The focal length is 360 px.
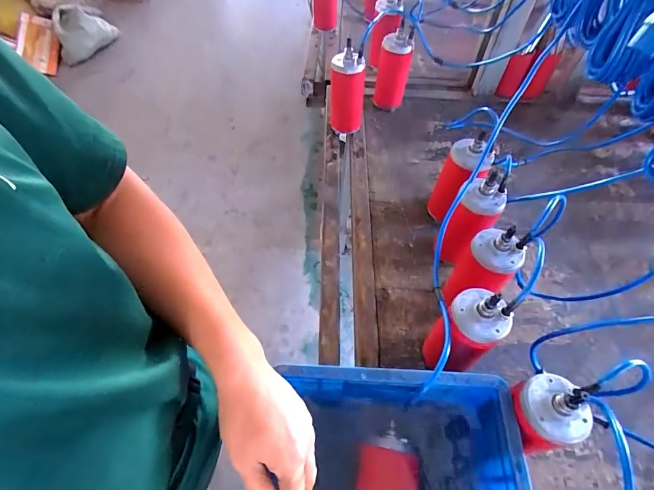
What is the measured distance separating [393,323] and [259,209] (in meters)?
1.162

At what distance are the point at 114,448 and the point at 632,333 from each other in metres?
0.762

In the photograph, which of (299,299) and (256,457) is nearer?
(256,457)

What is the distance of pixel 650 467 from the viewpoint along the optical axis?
51.2 centimetres

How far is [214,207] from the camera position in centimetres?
173.3

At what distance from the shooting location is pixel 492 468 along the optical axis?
0.437 metres

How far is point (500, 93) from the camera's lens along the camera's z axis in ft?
3.133

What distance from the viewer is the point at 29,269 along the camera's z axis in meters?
0.198

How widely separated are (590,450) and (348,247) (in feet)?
3.774

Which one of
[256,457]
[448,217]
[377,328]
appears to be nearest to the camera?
[256,457]

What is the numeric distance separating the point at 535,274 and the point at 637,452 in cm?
33.0

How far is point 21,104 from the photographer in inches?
9.76

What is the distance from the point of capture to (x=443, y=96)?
3.237 ft

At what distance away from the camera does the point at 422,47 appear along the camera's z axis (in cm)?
100.9

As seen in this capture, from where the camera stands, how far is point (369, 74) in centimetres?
109.3

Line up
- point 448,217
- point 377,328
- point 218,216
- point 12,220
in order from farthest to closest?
point 218,216
point 377,328
point 448,217
point 12,220

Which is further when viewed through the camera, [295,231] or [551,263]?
[295,231]

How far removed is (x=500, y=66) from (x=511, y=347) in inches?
24.85

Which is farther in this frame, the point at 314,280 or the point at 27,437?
the point at 314,280

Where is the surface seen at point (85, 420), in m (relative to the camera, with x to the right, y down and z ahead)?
(-0.157, 0.114, 0.235)

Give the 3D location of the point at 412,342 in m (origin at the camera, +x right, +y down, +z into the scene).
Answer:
(0.146, 0.168, 0.621)

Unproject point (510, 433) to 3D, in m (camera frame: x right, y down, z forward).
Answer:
(0.207, 0.213, 0.408)

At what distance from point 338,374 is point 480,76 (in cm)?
81.9
